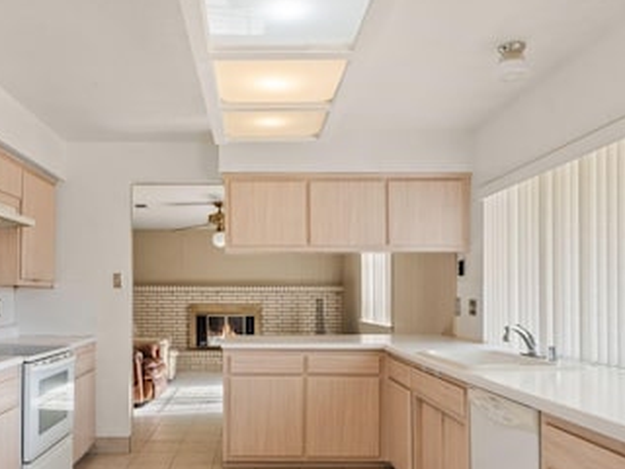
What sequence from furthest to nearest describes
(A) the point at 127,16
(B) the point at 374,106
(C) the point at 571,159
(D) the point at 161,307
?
1. (D) the point at 161,307
2. (B) the point at 374,106
3. (C) the point at 571,159
4. (A) the point at 127,16

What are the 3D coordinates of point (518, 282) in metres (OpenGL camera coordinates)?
(1.21, -0.30, -3.69)

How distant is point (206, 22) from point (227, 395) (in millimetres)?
2565

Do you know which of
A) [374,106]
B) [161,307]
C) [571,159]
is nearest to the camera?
[571,159]

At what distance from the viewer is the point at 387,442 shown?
388 cm

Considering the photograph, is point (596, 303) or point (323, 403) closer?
point (596, 303)

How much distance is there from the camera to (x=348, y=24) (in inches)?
89.1

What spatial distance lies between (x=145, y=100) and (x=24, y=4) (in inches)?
48.2

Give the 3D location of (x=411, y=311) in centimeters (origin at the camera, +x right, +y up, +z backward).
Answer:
(84, -69, -527)

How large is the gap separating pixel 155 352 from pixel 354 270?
10.8ft

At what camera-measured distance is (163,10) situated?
2421 millimetres

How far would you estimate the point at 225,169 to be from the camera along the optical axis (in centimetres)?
426

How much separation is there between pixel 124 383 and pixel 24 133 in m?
1.93

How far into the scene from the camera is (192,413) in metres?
5.80

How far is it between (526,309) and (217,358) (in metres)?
6.60

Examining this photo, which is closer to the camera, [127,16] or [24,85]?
[127,16]

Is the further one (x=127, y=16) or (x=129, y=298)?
(x=129, y=298)

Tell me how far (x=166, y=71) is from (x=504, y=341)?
242 centimetres

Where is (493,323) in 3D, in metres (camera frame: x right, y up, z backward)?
(1.14, -0.58, -3.94)

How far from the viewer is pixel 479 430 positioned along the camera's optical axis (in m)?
2.44

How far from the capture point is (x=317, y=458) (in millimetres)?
3928

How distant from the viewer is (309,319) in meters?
9.45

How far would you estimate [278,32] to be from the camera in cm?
228
